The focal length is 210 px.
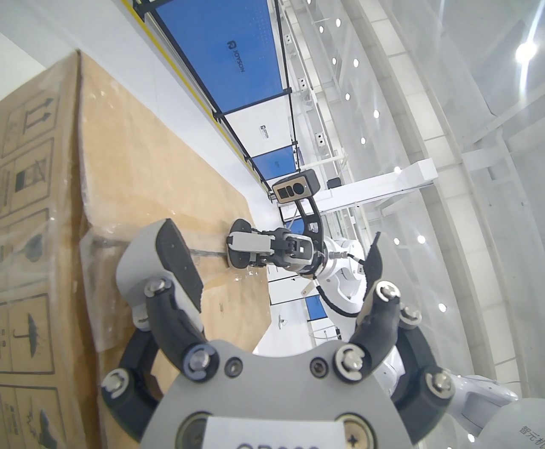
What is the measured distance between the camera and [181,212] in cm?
16.8

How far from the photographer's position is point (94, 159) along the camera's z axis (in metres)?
0.098

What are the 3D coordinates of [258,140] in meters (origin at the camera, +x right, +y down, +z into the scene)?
(-0.312, -1.432, 3.414)

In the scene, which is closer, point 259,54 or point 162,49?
point 162,49

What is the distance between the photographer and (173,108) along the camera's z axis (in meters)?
1.747

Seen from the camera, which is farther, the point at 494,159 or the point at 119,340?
the point at 494,159

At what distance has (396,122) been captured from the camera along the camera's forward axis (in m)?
5.128

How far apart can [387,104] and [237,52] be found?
4773 mm

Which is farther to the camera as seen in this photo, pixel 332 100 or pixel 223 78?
pixel 332 100

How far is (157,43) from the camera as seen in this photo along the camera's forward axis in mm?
1649

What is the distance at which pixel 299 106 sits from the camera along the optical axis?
20.382 ft

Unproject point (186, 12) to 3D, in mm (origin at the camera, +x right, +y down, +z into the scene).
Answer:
(-764, -1786, 1579)

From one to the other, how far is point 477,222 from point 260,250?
19.552 ft

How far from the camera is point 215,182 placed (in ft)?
0.853

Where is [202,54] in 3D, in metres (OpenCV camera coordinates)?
(-0.746, -1.700, 1.942)

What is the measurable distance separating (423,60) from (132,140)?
6.795 m

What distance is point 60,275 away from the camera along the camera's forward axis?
0.074 meters

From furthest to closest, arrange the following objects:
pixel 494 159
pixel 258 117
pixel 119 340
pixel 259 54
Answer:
pixel 494 159 → pixel 258 117 → pixel 259 54 → pixel 119 340

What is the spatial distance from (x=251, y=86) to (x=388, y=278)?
2932 millimetres

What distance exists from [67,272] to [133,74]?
185.0 cm

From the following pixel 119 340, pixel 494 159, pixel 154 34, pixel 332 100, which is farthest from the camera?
pixel 332 100

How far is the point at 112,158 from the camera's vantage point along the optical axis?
0.360 feet

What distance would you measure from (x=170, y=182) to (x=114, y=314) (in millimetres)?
106
